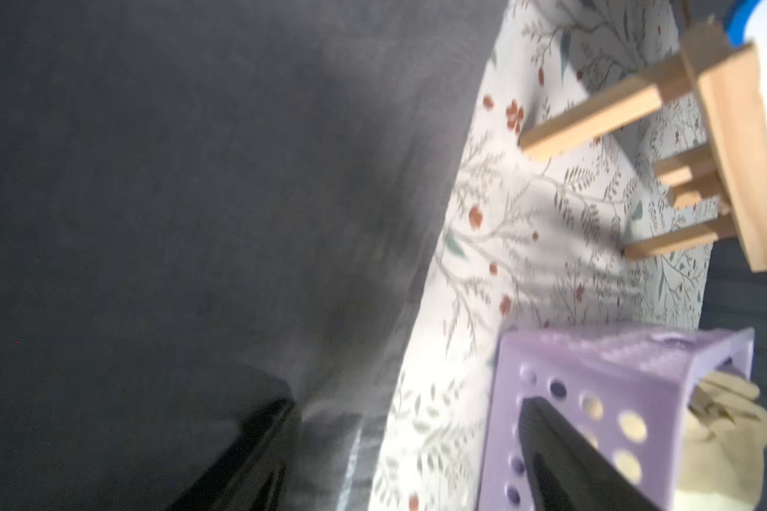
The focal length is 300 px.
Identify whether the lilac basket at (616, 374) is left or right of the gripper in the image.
right

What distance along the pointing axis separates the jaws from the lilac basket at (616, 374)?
approximately 25 millimeters

